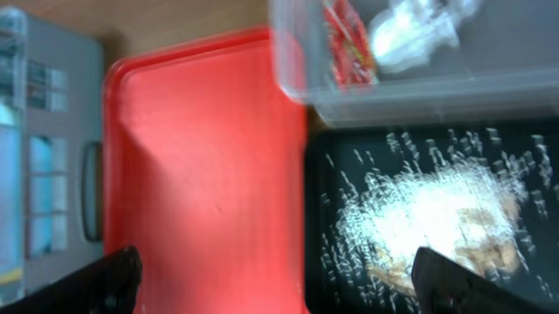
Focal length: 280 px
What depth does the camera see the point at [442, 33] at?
252 millimeters
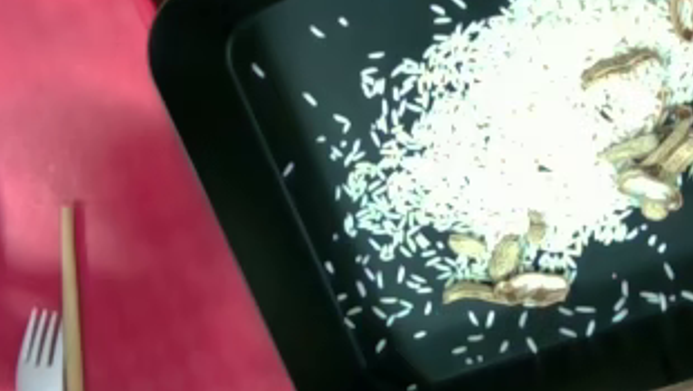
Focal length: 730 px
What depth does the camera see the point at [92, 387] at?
353 millimeters
